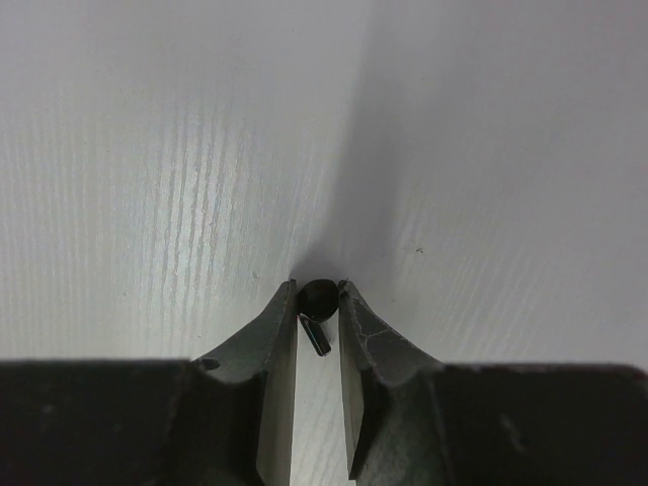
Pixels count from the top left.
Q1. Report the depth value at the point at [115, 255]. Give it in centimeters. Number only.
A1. 14.9

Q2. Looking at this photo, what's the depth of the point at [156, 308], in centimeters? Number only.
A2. 15.6

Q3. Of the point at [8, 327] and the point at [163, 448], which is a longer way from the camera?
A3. point at [8, 327]

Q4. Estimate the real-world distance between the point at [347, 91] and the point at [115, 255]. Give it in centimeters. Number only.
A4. 10.4

